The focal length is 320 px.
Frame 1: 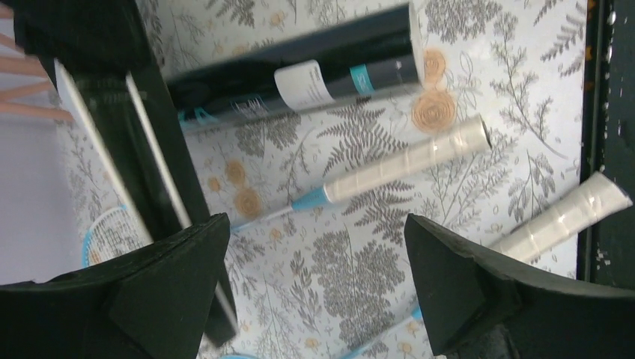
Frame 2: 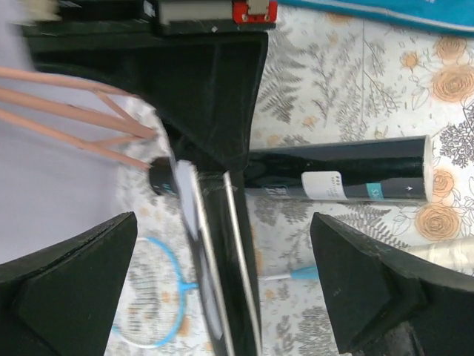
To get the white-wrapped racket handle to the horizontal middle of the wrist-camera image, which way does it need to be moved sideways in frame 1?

left

